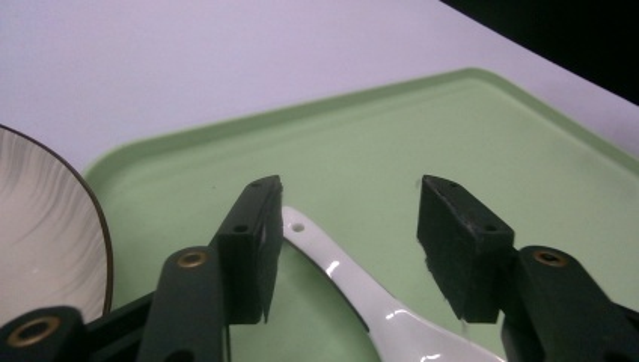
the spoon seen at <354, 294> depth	11.8 centimeters
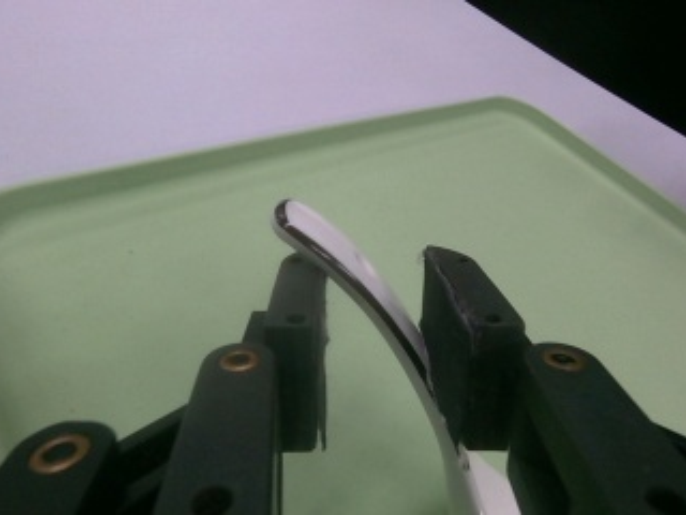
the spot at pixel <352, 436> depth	14.5 centimeters
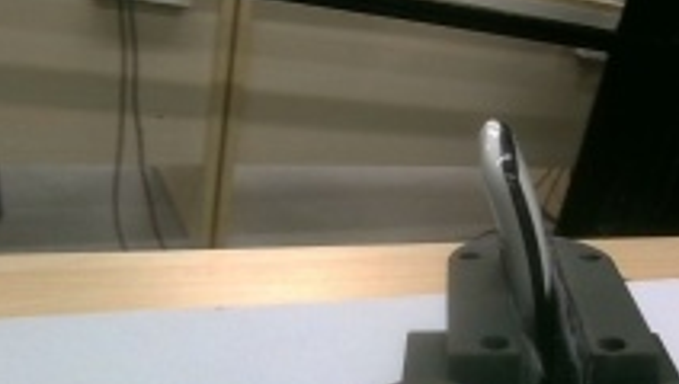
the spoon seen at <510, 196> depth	9.2 centimeters
